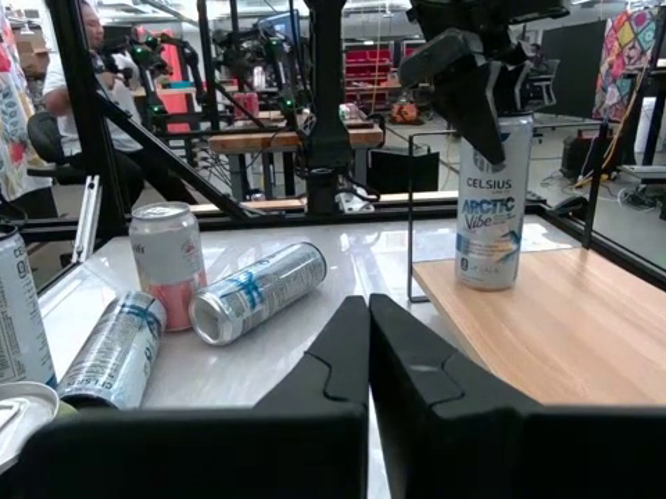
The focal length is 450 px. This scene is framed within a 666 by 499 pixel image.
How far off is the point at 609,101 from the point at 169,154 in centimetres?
382.7

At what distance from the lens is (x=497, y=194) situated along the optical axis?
1.238 ft

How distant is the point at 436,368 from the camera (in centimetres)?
7.2

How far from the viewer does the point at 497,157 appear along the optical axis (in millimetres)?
365

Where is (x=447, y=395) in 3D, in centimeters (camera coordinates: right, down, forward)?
(1.6, 2.1, 6.4)

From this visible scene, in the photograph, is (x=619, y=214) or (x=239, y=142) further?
(x=619, y=214)

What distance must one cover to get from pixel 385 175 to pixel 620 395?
176.8 centimetres

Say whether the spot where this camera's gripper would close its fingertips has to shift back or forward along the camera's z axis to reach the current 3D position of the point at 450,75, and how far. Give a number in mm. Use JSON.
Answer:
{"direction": "forward", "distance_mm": 237}

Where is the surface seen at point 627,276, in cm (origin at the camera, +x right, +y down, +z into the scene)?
(28.3, 2.6, 43.9)

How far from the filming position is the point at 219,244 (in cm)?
70.8

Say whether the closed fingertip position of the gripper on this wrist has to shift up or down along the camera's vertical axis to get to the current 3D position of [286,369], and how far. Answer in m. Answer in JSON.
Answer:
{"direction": "down", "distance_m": 0.087}

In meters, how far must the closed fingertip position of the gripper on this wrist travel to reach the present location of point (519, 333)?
0.285

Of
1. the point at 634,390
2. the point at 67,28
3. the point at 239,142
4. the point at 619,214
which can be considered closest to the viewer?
the point at 634,390

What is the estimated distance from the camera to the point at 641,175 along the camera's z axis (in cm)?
318.4

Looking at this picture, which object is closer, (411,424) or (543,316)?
(411,424)

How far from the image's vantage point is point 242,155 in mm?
1900

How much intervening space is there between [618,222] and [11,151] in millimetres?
4072

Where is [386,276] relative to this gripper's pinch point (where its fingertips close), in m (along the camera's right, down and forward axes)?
(0.057, 0.015, 0.455)

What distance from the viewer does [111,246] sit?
727 millimetres

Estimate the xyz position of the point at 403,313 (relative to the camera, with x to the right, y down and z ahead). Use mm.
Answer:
(15, 14, 98)

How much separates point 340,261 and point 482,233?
0.835 feet

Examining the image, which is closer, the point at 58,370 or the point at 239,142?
the point at 58,370

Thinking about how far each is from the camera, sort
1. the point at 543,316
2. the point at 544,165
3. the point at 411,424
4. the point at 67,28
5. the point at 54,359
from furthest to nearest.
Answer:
the point at 544,165 → the point at 67,28 → the point at 54,359 → the point at 543,316 → the point at 411,424

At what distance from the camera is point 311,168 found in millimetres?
729

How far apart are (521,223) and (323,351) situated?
0.363m

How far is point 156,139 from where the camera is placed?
0.732 meters

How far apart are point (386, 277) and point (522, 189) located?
217 mm
